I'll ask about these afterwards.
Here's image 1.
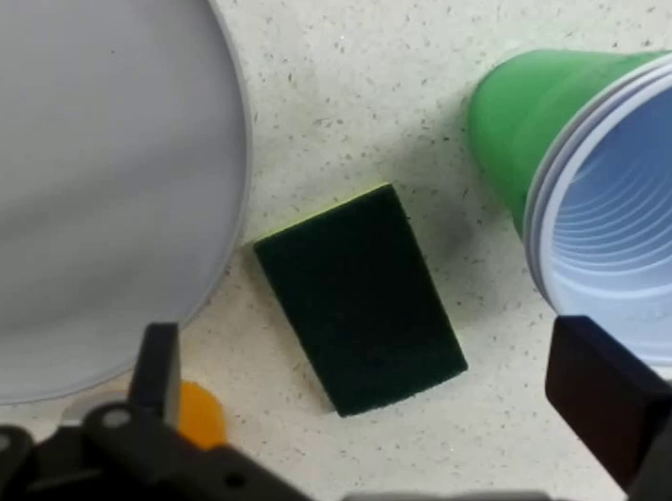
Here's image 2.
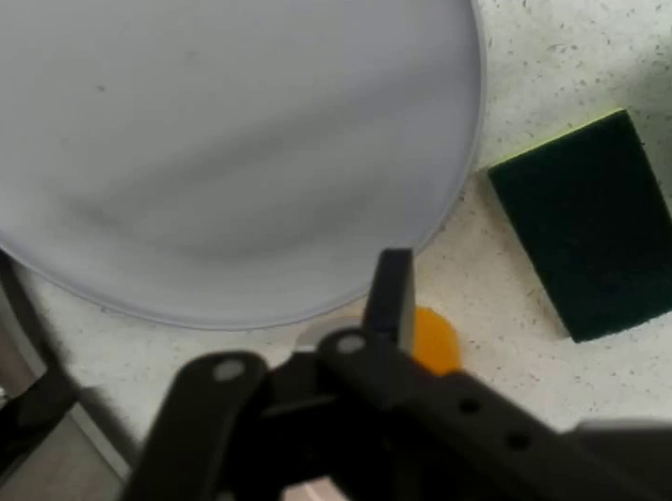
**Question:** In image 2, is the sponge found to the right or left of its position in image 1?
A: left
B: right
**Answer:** B

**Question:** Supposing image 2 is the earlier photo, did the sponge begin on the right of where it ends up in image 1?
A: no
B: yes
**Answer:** B

